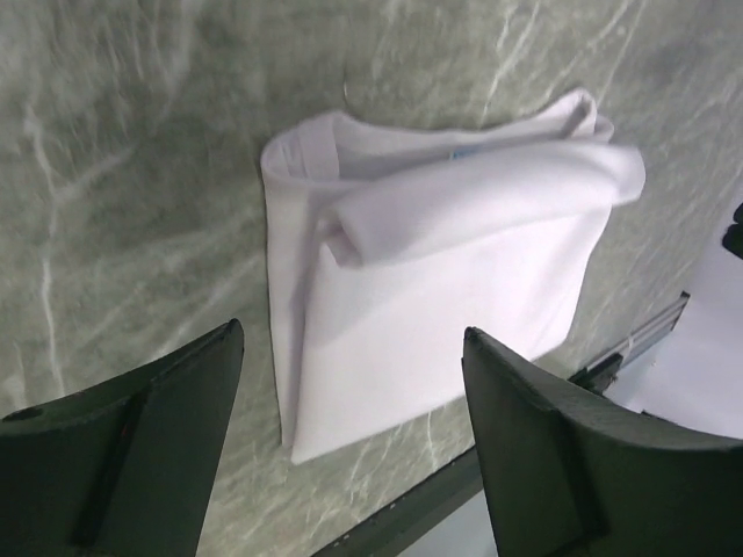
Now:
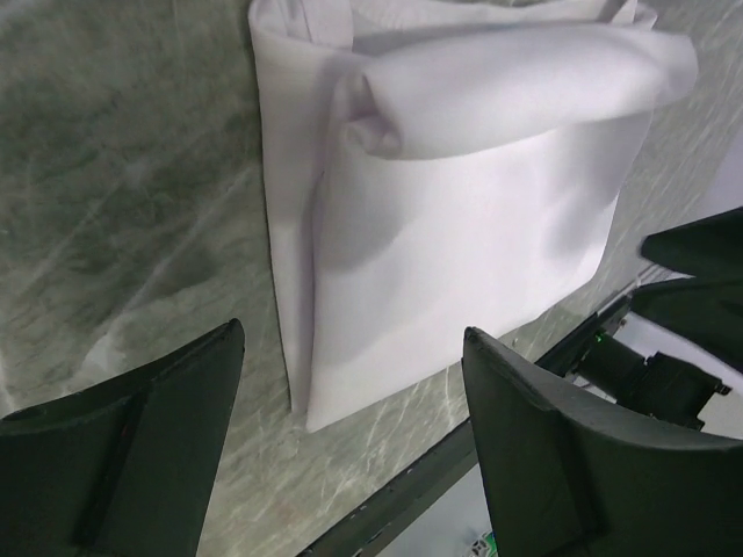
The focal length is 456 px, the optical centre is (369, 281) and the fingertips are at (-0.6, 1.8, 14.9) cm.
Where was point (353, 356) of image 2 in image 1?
[335, 401]
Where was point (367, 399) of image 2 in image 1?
[350, 437]
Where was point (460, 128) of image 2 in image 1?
[412, 243]
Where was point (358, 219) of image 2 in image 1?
[336, 304]
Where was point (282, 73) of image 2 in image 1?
[283, 199]
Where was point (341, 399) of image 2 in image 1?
[325, 436]
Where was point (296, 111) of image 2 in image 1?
[293, 225]
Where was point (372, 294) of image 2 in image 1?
[349, 356]
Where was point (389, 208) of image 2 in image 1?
[359, 299]
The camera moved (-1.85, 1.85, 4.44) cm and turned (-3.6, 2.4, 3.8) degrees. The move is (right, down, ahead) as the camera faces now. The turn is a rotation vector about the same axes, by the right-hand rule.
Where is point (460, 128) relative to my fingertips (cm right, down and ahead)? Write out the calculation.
Same point in image 1: (412, 243)
Lens distortion: small
With the camera's turn undone = (412, 243) rotated by (3.6, -2.4, -3.8) degrees = (389, 212)
Disparity in y = 212 − 128 = 84 px
Pixels from centre = 212 − 281 = -69 px
Depth = (focal length × move down − pixels from centre × move ahead) ÷ disparity = (456 × 1.85 − (-69) × 4.44) ÷ 84 = (843.6 − (-306.36)) ÷ 84 = 1149.96 ÷ 84 = 13.7 cm
Right of the camera = (x − centre x) × depth ÷ focal length = (460 − 369) × 13.7 ÷ 456 = 2.7 cm
Down from the camera = (y − centre y) × depth ÷ focal length = (128 − 281) × 13.7 ÷ 456 = -4.6 cm
Offset = (right, down, depth) − fingertips = (2.7, -4.6, 13.7) − (-0.6, 1.8, 14.9) = (3.3, -6.4, -1.2) cm
Between the fingers? no
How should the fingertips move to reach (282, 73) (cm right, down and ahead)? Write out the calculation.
Same point in image 1: (283, 199)
Lens distortion: small
With the camera's turn undone = (283, 199) rotated by (3.6, -2.4, -3.8) degrees = (255, 175)
Disparity in y = 175 − 73 = 102 px
Pixels from centre = 175 − 281 = -106 px
Depth = (focal length × move down − pixels from centre × move ahead) ÷ disparity = (456 × 1.85 − (-106) × 4.44) ÷ 102 = (843.6 − (-470.64)) ÷ 102 = 1314.24 ÷ 102 = 12.9 cm
Right of the camera = (x − centre x) × depth ÷ focal length = (282 − 369) × 12.9 ÷ 456 = -2.5 cm
Down from the camera = (y − centre y) × depth ÷ focal length = (73 − 281) × 12.9 ÷ 456 = -5.9 cm
Offset = (right, down, depth) − fingertips = (-2.5, -5.9, 12.9) − (-0.6, 1.8, 14.9) = (-1.9, -7.7, -2.0) cm
Between the fingers? no
